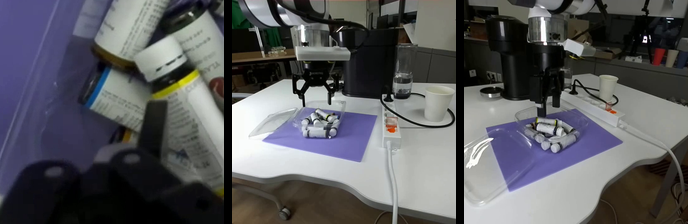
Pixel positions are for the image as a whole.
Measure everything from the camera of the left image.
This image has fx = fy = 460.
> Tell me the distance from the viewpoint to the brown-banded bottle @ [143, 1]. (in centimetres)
20.2 centimetres
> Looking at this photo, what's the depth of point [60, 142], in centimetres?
25.8 centimetres
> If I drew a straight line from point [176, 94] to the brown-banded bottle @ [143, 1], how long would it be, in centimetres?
4.4 centimetres
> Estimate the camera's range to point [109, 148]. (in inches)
9.4 inches
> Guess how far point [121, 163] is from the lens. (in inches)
4.7 inches
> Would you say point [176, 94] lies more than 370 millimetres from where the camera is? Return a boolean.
False
